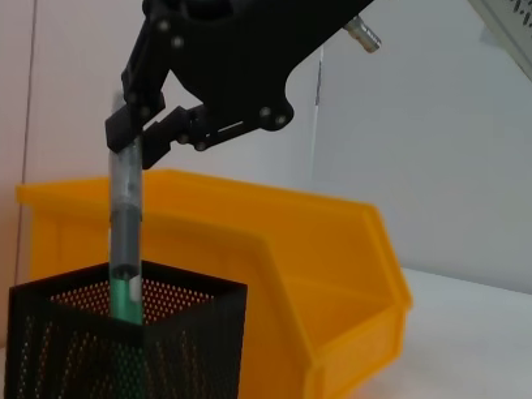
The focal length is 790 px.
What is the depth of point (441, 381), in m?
0.552
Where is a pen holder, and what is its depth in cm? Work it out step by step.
Position in the image: (85, 370)
Endpoints: (8, 346), (241, 346)
Span in the image = 241 - 8 = 233 px
True span: about 9.5 cm
Depth = focal length * true span / span in the image = 790 * 9.5 / 233 = 32.2 cm
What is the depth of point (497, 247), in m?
0.829
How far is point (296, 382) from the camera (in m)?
0.411
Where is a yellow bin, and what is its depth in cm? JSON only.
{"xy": [314, 257], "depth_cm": 54.3}
